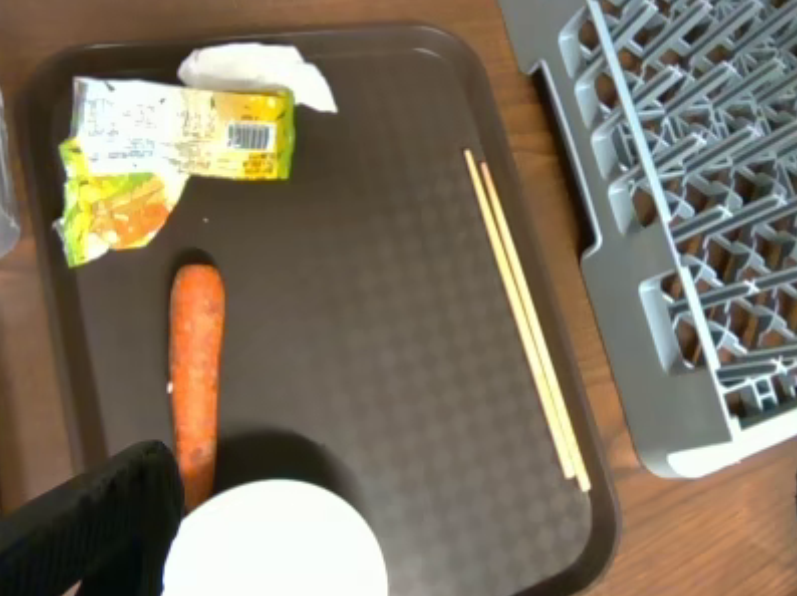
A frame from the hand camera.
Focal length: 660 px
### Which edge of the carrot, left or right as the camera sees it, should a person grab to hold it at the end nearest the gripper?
Right

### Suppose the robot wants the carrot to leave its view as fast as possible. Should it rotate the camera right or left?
Right

